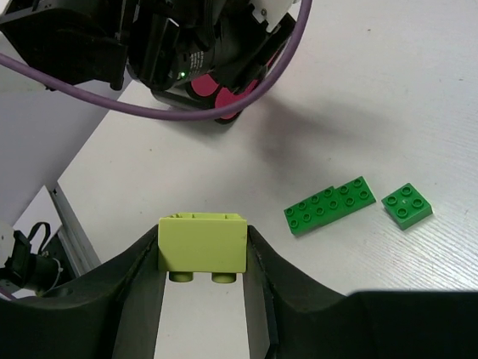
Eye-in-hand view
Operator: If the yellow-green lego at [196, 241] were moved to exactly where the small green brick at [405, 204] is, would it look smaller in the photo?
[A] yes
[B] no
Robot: A
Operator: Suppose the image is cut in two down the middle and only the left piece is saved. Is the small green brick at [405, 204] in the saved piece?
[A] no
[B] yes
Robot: A
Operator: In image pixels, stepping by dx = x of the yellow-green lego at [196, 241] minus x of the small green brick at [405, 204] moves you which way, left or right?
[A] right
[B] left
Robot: B
